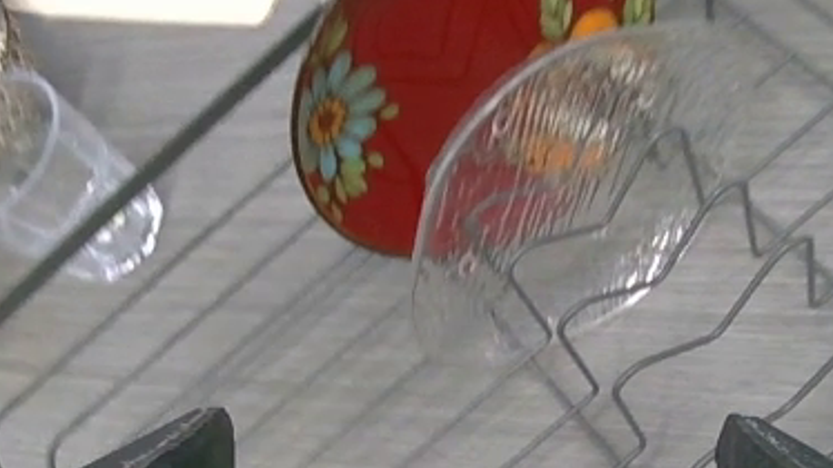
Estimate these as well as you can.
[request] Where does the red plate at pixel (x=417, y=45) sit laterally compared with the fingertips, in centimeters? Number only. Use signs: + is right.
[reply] -2.3
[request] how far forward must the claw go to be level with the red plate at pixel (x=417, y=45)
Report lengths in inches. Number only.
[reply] 8.0
